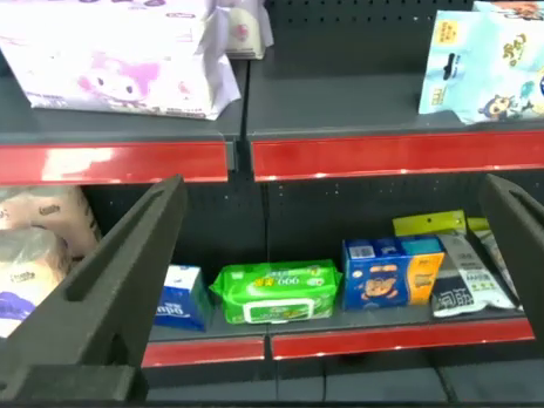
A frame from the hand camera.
<question>Could you tell me whether the green wipes pack would fit into a gap 6 centimetres wide? Write 1 for yes and 0 for no.</question>
<answer>0</answer>
<question>Camera-to-blue box near (183, 310) range?</question>
<answer>Around 57.3 centimetres</answer>
<question>Along whichever side is longest, how long is the green wipes pack?</question>
<answer>Around 18.3 centimetres</answer>
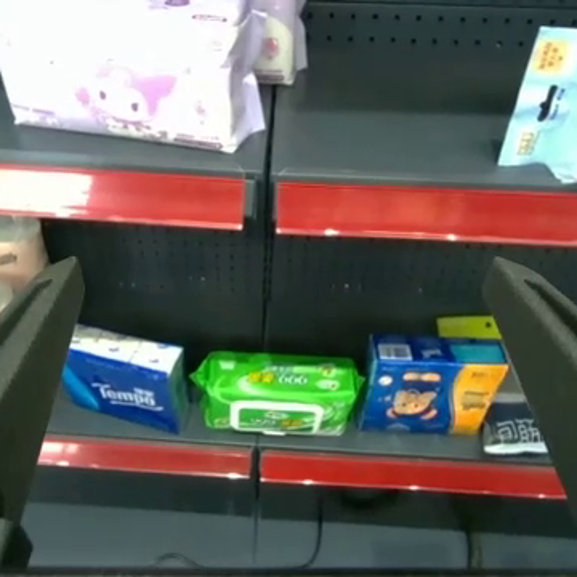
<question>Could you tell me whether the blue box near (435, 375) would fit into a gap 7 centimetres wide? Write 1 for yes and 0 for no.</question>
<answer>0</answer>
<question>Camera-to-blue box near (435, 375) range?</question>
<answer>Around 62.1 centimetres</answer>
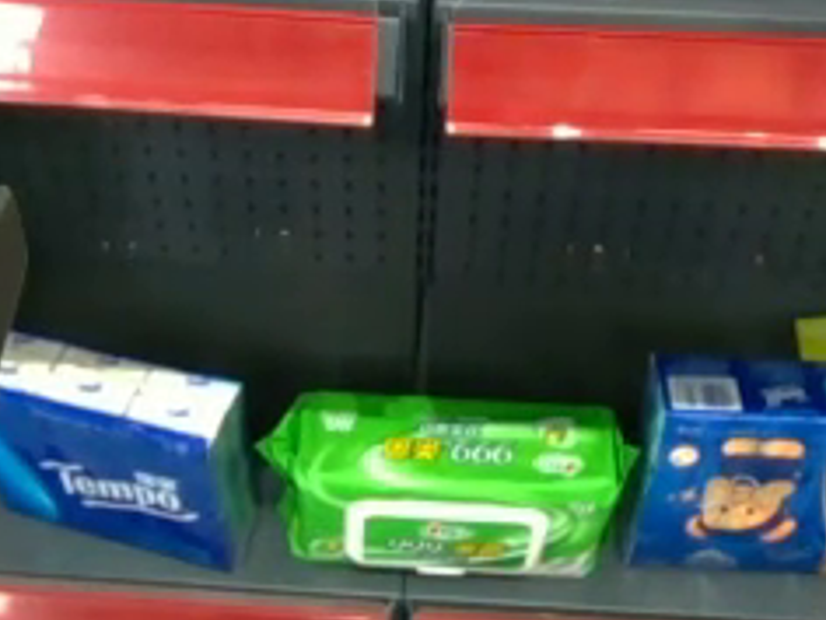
<question>Camera-to-green wipes pack range?</question>
<answer>Around 62.4 centimetres</answer>
